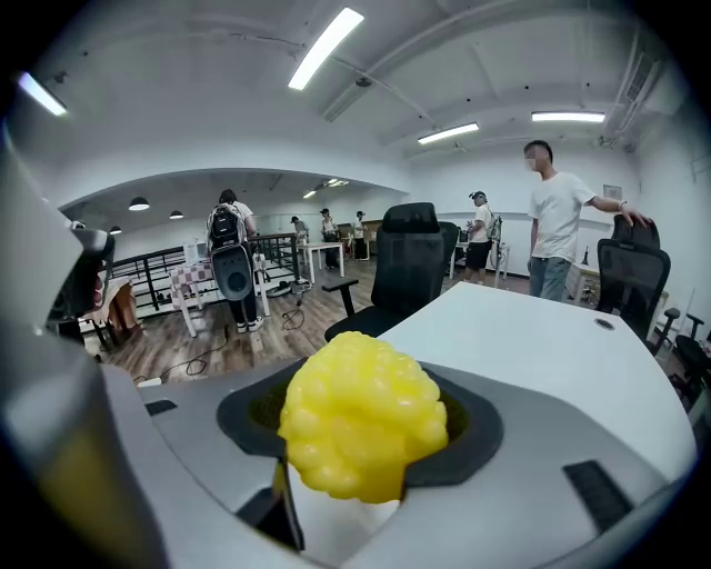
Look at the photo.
<question>How far is the spot at pixel (288, 136) from where the picture was taken, in centimetres? Roughly is fine. Say it as you would aloud.</question>
<answer>Two hundred forty-nine centimetres.</answer>
<question>Between the spot at pixel (486, 155) and the spot at pixel (288, 136), how far is it, in centimetres? Roughly is fine. Say it as you would aloud.</question>
<answer>Four hundred thirty-six centimetres.</answer>
<question>How much distance separates the camera from the spot at pixel (379, 182), in centimetres? Roughly is fine. Say it as you would aloud.</question>
<answer>Four hundred four centimetres.</answer>
<question>The spot at pixel (502, 205) is it farther from camera than the spot at pixel (414, 181)? Reply YES or NO.</question>
<answer>NO.</answer>
<question>Camera distance of the spot at pixel (382, 277), in centimetres? Roughly is fine. Say it as you would aloud.</question>
<answer>One hundred ten centimetres.</answer>
<question>Guess how far the spot at pixel (501, 371) is from the lens. Measure in centimetres. Roughly is fine. Say it as you would aloud.</question>
<answer>Nineteen centimetres.</answer>
